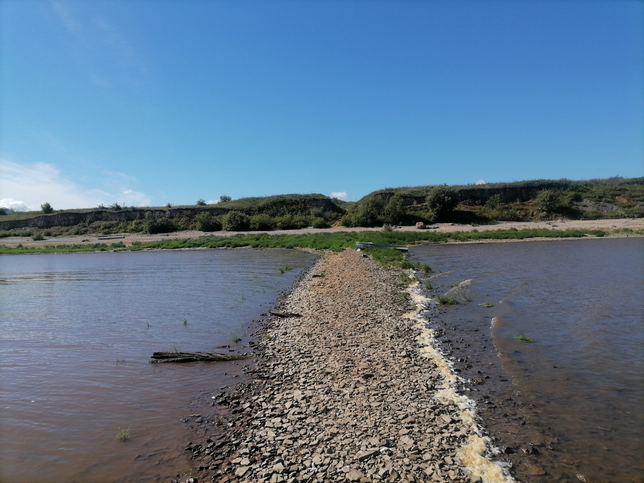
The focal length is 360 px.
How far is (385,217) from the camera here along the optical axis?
181 ft

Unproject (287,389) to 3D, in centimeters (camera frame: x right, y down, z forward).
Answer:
(-66, 282, 679)

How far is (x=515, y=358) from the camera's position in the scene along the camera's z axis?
816 centimetres

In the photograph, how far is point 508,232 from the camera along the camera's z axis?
1674 inches

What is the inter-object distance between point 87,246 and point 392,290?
5287 cm

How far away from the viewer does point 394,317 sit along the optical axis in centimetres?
1137

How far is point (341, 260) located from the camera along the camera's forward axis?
2506 cm

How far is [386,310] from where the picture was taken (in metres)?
12.1

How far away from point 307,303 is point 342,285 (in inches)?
119

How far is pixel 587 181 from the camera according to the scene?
6600cm

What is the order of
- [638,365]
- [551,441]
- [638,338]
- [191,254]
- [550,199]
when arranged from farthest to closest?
[550,199] > [191,254] > [638,338] > [638,365] > [551,441]

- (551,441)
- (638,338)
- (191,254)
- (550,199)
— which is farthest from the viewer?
(550,199)

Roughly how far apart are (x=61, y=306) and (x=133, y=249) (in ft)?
117

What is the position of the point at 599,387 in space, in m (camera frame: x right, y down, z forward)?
(5.27, 2.77, 6.79)

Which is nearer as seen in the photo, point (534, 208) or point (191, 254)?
point (191, 254)

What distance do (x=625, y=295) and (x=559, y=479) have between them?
12.7 metres

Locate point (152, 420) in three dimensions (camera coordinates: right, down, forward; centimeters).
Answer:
(-295, 310, 620)

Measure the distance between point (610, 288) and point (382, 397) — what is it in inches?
549

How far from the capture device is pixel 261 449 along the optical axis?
5086mm

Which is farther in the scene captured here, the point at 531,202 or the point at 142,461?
the point at 531,202

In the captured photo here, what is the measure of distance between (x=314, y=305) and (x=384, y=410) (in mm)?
7472

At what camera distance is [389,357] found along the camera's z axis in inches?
317
